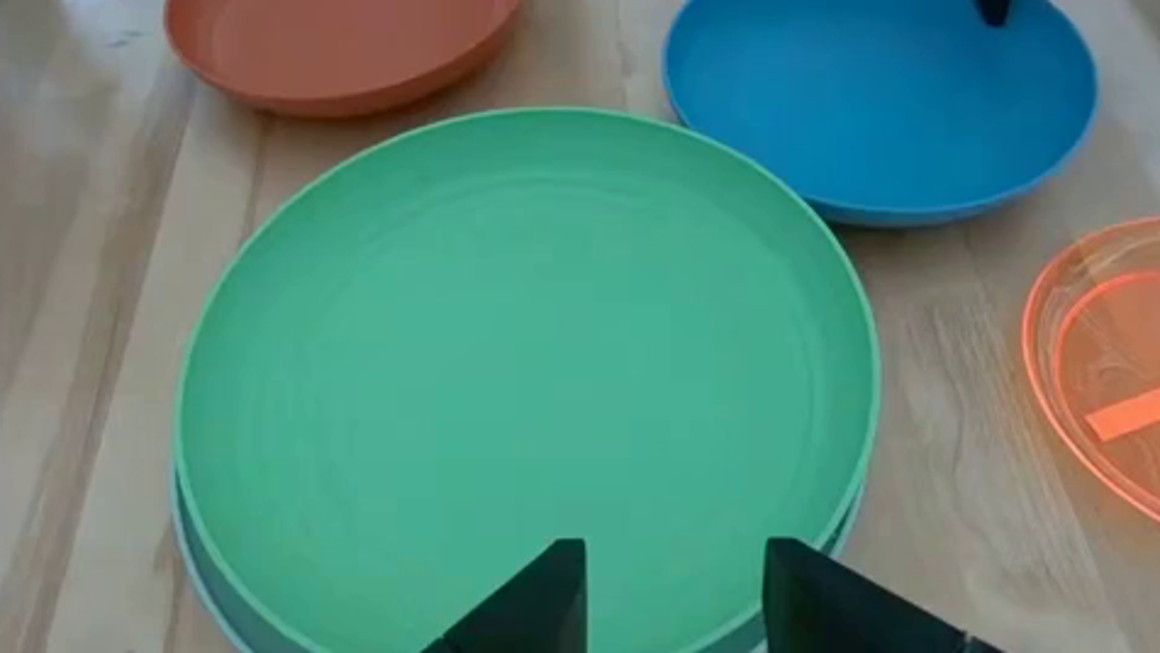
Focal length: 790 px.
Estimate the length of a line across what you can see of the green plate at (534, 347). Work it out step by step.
Real size ≈ 24.5 cm
Edges: (180, 384), (877, 407)
Size in pixels = √((877 − 180)² + (407 − 384)²) = 697 px
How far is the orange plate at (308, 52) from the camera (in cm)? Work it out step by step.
Real size ≈ 16.3 cm
Edges: (179, 53), (491, 53)
Size in pixels = 491 − 179 = 312 px
Distance = focal length × real size ÷ size in pixels = 790 × 16.3 ÷ 312 = 41.3 cm
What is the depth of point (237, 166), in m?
0.40
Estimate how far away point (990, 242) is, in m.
0.35
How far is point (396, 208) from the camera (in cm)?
34.0
